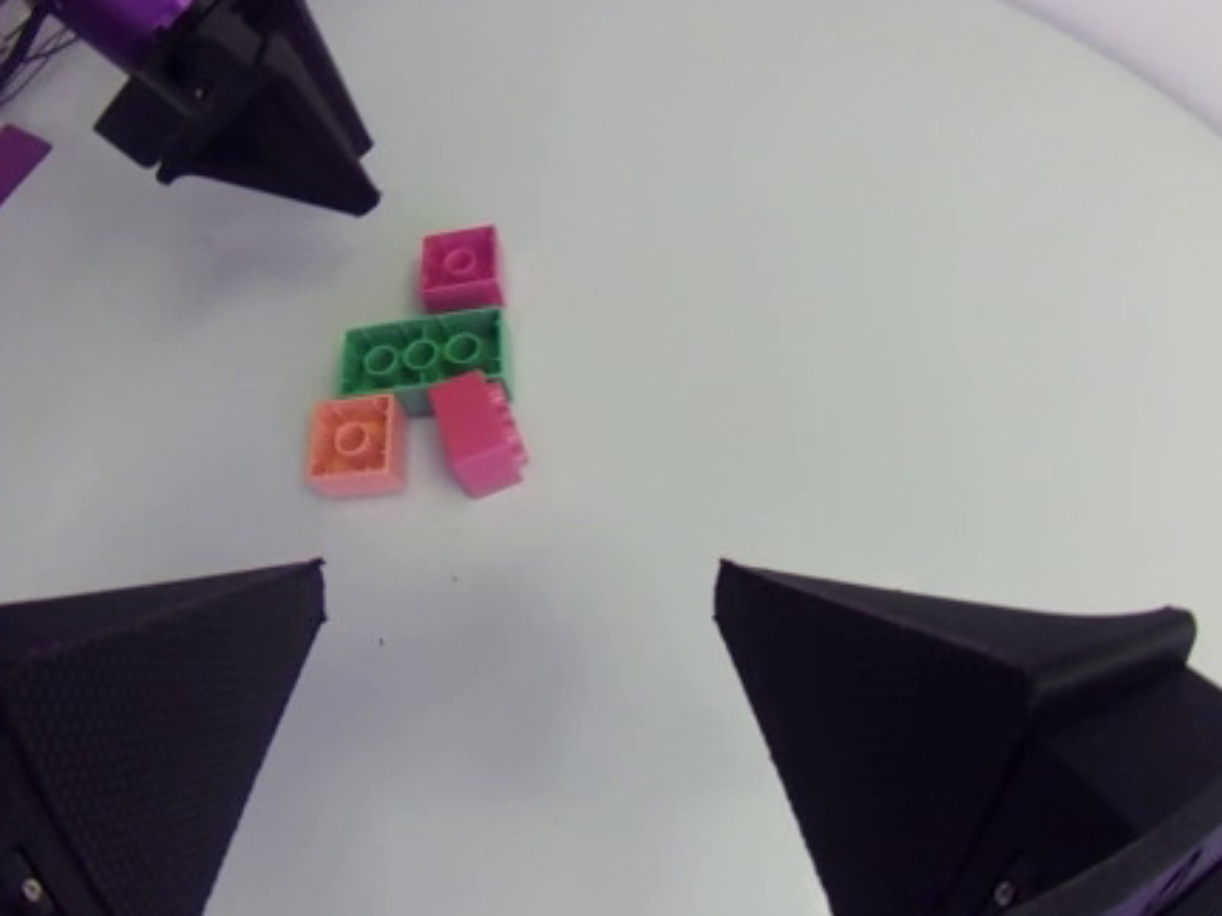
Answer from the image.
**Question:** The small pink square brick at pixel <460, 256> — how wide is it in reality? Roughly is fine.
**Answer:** 3 cm

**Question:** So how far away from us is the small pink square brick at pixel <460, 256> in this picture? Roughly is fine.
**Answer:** 26 cm

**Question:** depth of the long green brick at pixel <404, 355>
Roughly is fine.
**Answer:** 25 cm

